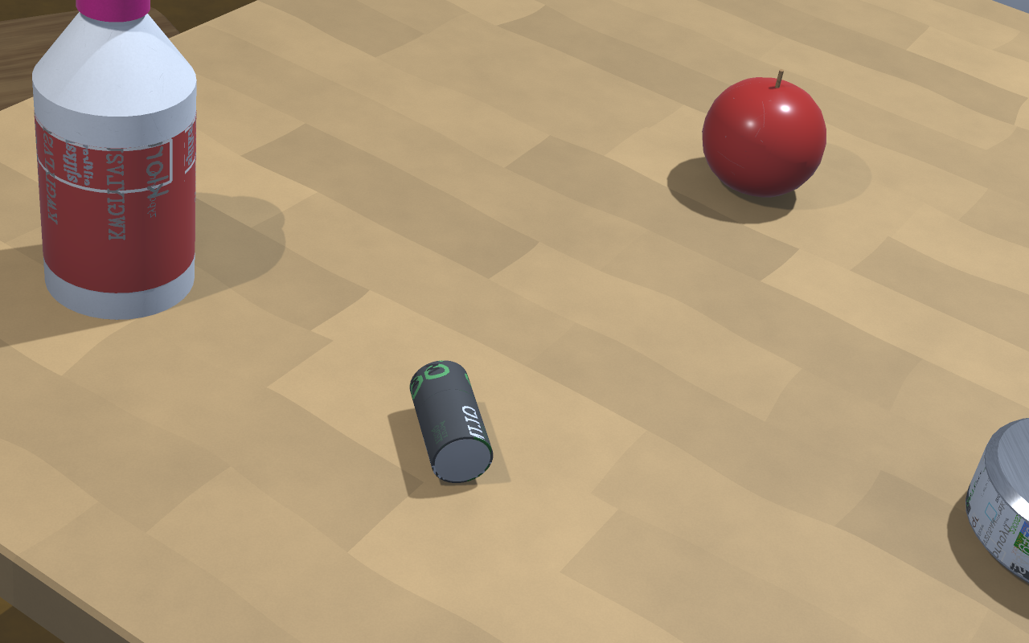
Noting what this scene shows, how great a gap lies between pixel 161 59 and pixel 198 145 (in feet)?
0.590

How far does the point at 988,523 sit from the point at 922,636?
6.5cm

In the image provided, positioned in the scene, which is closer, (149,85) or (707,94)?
(149,85)

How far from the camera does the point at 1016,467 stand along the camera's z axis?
0.634 meters

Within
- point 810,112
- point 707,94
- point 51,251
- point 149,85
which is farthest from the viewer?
point 707,94

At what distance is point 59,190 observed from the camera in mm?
653

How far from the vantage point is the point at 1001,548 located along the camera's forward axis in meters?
0.630

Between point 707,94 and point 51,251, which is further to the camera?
point 707,94

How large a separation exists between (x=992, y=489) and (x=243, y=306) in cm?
34.2

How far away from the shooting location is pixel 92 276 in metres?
0.673

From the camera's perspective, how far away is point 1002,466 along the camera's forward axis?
633 millimetres

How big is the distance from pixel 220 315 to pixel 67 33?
5.70 inches

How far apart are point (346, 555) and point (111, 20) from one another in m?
0.237

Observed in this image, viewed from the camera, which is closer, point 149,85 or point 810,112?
point 149,85

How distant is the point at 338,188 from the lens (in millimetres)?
800

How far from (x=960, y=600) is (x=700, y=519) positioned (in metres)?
0.109

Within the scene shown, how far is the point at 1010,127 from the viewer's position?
96.1 cm

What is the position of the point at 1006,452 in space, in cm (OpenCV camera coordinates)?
(20.7, 5.5, 64.1)

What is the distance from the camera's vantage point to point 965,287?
0.805 meters

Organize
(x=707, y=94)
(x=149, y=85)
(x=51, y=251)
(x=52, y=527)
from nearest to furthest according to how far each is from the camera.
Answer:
(x=52, y=527), (x=149, y=85), (x=51, y=251), (x=707, y=94)

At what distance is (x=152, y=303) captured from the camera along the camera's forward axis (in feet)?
2.265

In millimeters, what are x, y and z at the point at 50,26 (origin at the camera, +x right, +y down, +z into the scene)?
(-580, -368, 1898)

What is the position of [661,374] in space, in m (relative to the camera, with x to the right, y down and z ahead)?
(0.068, 0.025, 0.709)
